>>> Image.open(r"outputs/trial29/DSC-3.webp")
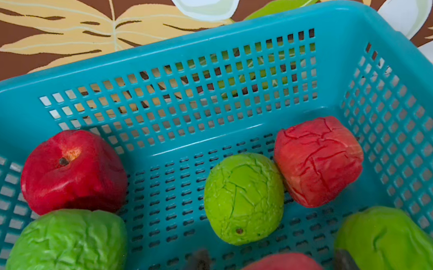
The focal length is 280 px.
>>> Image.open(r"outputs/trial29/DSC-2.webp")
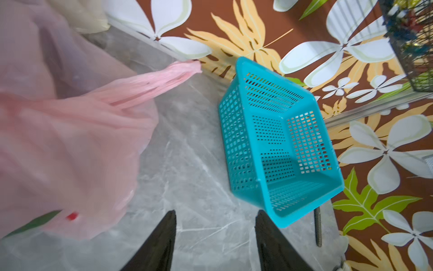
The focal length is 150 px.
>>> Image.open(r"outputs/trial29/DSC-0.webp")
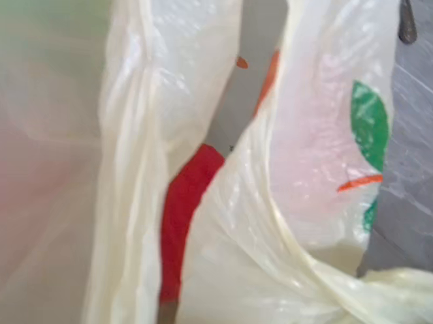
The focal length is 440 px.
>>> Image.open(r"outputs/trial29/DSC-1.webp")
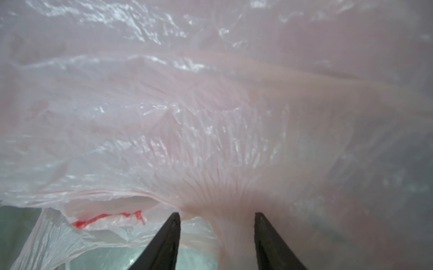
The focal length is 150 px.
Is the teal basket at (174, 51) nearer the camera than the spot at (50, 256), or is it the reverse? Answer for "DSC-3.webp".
spot at (50, 256)
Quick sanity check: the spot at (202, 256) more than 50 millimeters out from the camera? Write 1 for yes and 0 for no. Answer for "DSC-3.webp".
1
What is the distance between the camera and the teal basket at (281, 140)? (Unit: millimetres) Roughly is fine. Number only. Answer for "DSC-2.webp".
470
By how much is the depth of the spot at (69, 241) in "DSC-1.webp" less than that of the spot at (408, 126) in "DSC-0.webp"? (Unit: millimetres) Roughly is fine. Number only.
259
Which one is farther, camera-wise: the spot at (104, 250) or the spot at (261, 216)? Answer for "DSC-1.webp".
spot at (104, 250)
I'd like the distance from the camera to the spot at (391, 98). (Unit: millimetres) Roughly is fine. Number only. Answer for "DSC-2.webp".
524
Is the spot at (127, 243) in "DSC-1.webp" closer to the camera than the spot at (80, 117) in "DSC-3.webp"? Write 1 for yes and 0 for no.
1
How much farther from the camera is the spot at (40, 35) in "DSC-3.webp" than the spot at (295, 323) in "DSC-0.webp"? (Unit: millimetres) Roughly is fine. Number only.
187
